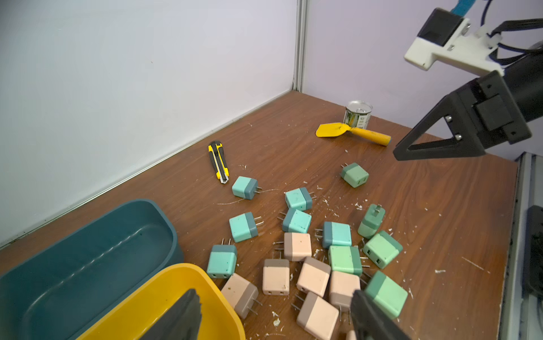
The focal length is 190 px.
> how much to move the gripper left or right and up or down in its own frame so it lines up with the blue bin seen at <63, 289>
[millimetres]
To line the gripper up with the blue bin seen at <63, 289> in its own frame, it should move 347 millimetres to the left and 197 millimetres down.
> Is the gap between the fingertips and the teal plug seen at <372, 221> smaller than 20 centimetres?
no
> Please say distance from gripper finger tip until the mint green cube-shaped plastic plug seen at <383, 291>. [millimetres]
The mint green cube-shaped plastic plug seen at <383, 291> is 252 millimetres away.
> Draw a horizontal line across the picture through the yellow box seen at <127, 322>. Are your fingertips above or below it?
In the picture, the fingertips are above the yellow box seen at <127, 322>.
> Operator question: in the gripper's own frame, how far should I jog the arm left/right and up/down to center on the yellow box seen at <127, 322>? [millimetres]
The sideways and vertical offset from the gripper's axis to the yellow box seen at <127, 322> is 189 millimetres to the left and 173 millimetres down.
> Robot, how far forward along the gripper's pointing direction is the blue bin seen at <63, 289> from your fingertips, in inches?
5.7 inches along the approach axis.
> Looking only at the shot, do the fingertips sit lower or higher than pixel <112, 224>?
The fingertips are lower in the shot.
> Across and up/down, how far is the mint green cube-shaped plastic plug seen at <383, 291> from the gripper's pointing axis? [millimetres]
The in-plane displacement from the gripper axis to the mint green cube-shaped plastic plug seen at <383, 291> amounts to 159 millimetres to the right and 159 millimetres down.
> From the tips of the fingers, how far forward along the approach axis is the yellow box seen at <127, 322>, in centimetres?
Approximately 8.3 centimetres.
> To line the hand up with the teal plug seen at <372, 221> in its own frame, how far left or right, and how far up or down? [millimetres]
To line the gripper up with the teal plug seen at <372, 221> in its own frame, it should move 173 millimetres to the right and 112 millimetres down.
